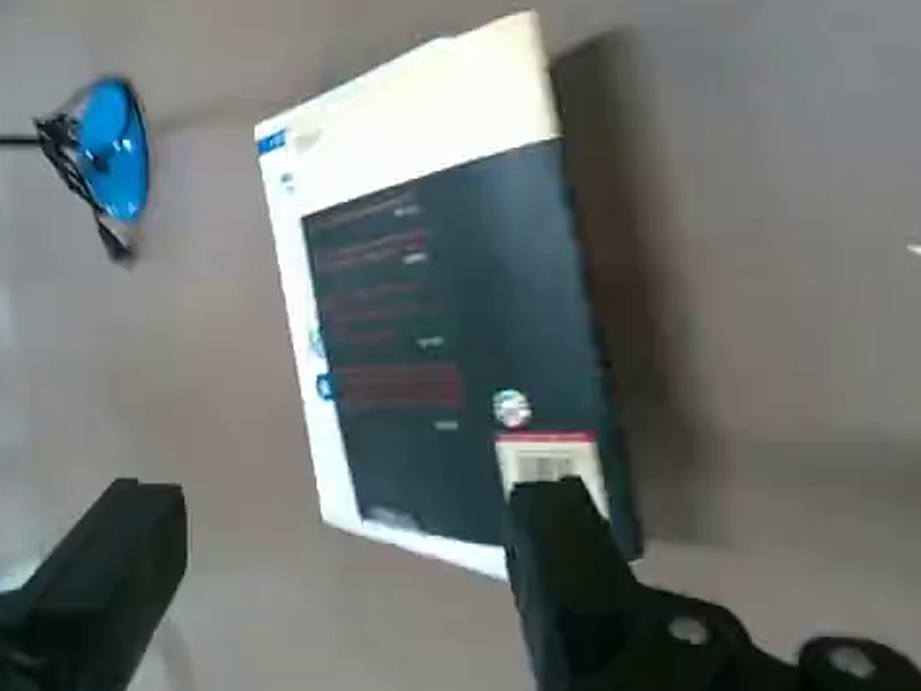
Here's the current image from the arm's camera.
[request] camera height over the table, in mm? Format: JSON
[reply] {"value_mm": 270}
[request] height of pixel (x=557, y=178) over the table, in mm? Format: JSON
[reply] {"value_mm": 47}
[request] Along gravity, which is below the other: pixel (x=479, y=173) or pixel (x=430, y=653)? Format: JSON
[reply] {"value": "pixel (x=430, y=653)"}
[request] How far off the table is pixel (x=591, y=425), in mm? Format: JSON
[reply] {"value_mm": 50}
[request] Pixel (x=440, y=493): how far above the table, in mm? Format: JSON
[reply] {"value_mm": 57}
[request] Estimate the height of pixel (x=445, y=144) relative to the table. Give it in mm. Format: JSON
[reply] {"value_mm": 55}
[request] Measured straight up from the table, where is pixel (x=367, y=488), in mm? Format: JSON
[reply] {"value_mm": 57}
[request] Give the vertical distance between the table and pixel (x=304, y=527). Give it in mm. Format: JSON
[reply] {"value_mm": 0}
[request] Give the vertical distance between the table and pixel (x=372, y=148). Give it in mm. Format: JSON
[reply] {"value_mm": 54}
